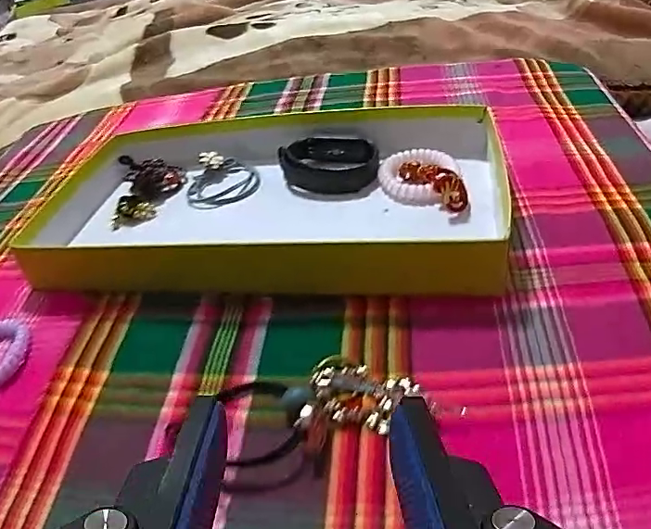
Q: Between the surface at (351, 279) and the yellow-rimmed tray located at (262, 270), what's the distance?
A: 0.043m
Q: Please report the distance between the lens and the yellow-rimmed tray located at (262, 270).
A: 0.278m
Q: Depth of the surface at (337, 154) from the viewer?
A: 0.379m
